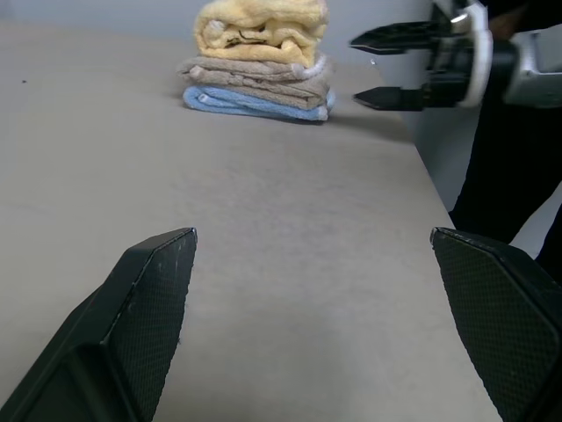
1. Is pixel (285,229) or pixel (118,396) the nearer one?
pixel (118,396)
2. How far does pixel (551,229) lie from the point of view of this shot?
~0.688m
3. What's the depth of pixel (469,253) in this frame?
~0.082m
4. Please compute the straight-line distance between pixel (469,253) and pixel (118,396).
~0.080m
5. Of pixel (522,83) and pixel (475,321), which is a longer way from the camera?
pixel (522,83)
